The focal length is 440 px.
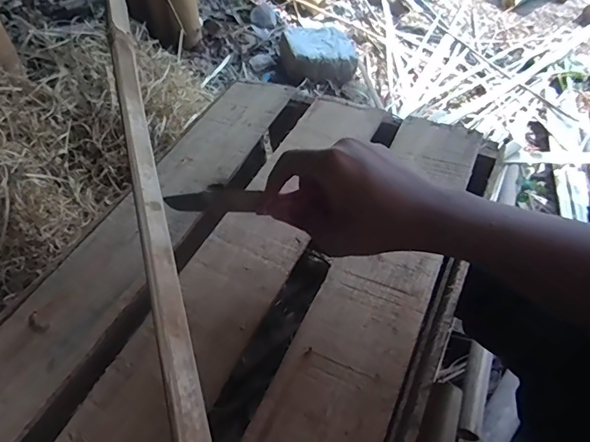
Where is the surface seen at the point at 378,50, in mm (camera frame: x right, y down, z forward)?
(267, -551, 1431)

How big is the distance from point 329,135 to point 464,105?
928mm

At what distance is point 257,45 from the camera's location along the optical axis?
1399mm

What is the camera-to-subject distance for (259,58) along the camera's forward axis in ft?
4.457

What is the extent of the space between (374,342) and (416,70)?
1221mm

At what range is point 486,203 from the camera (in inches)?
13.28

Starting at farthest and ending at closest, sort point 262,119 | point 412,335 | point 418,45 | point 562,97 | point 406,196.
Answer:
point 418,45
point 562,97
point 262,119
point 412,335
point 406,196

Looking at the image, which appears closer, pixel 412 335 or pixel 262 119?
pixel 412 335

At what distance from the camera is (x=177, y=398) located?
0.235 m

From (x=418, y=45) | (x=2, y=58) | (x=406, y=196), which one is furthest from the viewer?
(x=418, y=45)

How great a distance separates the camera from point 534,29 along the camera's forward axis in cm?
163.5

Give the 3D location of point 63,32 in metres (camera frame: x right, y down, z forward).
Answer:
(-0.579, -0.472, 1.053)

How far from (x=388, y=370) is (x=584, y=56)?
1606 millimetres

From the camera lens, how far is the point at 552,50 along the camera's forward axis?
154.0cm

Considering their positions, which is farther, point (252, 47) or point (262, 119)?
point (252, 47)

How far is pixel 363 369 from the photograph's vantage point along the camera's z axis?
1.163ft

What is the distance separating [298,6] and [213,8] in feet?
0.966

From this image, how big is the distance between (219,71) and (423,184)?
107.4 centimetres

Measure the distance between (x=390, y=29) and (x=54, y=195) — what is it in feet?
3.972

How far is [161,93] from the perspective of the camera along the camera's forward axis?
97.2 cm

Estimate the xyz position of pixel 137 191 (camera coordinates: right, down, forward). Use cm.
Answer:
(-11.3, -2.1, 30.6)

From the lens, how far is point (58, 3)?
4.689 feet

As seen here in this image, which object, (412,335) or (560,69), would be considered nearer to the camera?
(412,335)
